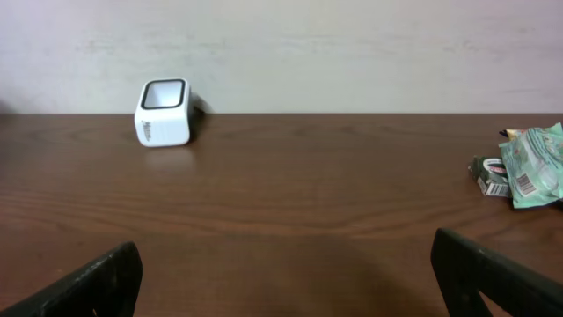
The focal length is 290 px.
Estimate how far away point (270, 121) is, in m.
0.587
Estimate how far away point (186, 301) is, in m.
0.258
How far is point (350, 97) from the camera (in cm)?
58.6
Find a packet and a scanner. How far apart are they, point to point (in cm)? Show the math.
Packet: at (530, 165), depth ≈ 33.7 cm
Scanner: at (163, 112), depth ≈ 46.7 cm
Gap in the image plane ≈ 49.7 cm
Depth gap = 46.7 - 33.7 = 13.0 cm
Total distance = sqrt(gap in the image plane^2 + depth gap^2) = sqrt(49.7^2 + 13.0^2) = 51.4 cm
